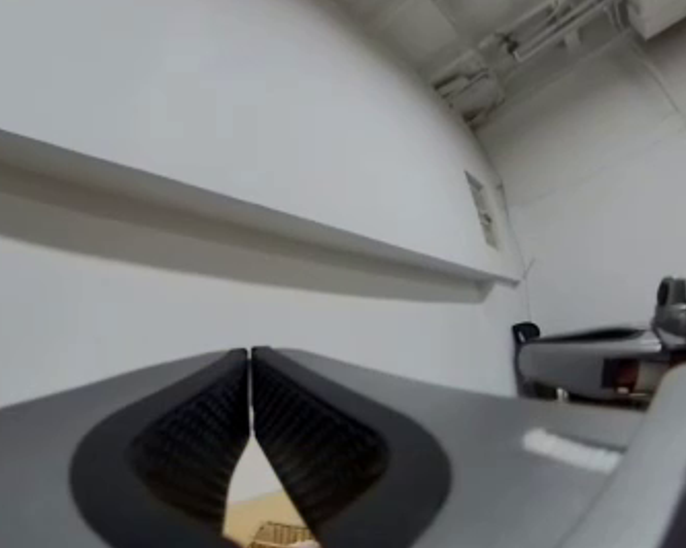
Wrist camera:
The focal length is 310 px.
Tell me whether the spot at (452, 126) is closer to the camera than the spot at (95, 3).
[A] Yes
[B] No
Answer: B
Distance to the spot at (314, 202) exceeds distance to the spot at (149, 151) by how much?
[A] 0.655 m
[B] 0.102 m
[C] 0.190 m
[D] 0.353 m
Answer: D
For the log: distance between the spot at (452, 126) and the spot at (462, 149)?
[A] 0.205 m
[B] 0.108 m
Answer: A
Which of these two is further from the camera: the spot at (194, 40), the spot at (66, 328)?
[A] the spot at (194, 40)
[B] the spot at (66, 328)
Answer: A
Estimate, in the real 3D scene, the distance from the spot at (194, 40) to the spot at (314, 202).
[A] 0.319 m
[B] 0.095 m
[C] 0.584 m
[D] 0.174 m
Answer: C
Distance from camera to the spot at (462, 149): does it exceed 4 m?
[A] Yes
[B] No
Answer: B
